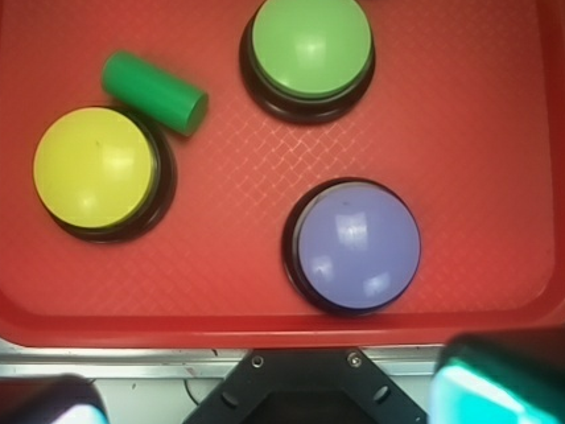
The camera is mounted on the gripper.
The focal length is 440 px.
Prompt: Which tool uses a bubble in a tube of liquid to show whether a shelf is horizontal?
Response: A spirit level

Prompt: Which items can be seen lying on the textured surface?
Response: Three domed buttons and a cylinder

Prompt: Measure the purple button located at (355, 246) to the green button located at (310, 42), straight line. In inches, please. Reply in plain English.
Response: The real-world distance between the purple button located at (355, 246) and the green button located at (310, 42) is approximately 4.7 inches.

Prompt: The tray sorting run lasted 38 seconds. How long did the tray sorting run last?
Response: The tray sorting run lasted 38 seconds.

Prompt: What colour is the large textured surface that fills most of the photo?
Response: The textured surface is red.

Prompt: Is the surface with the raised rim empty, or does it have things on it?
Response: It has things on it.

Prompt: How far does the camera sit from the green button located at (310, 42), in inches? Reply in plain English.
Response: The range from the camera to the green button located at (310, 42) is 10.2 inches.

